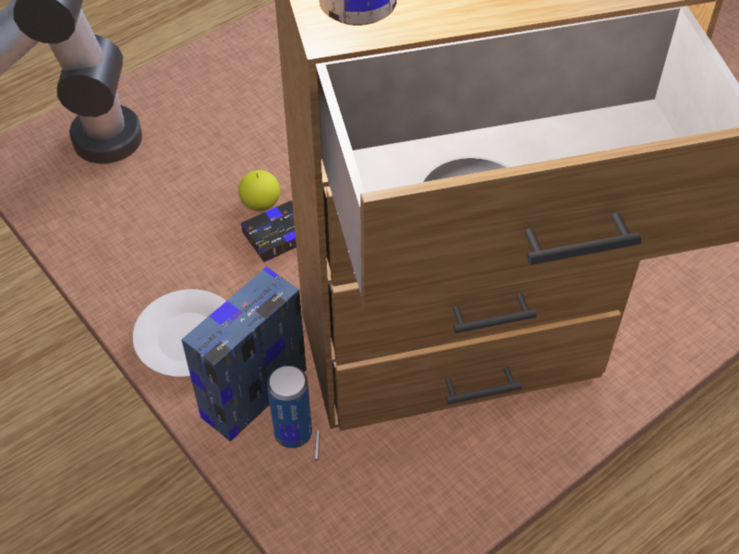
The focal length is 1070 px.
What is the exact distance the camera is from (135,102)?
6.186 ft

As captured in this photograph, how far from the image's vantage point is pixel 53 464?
87.45 inches

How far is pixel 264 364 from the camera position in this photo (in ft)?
4.67

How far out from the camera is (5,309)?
8.092 ft

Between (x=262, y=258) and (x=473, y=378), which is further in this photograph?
(x=262, y=258)

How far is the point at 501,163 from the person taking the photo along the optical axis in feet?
3.48

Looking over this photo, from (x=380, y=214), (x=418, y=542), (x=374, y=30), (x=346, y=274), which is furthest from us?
(x=418, y=542)

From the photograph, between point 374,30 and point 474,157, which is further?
point 474,157

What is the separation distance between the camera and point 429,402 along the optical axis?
1.46m

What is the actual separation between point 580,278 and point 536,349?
14.8 cm

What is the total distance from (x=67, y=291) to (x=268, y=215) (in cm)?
32.9

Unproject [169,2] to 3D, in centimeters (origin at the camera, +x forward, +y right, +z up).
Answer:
(315.6, -59.1, 81.3)

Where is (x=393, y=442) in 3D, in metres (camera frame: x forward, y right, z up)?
(1.469, 0.032, -0.228)

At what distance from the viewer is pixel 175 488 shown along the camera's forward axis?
86.11 inches

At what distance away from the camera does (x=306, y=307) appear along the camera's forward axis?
1503 mm

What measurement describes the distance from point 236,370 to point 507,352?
357mm

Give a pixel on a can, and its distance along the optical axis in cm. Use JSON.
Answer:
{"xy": [290, 406], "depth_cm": 137.3}

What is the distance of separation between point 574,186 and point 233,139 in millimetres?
1017
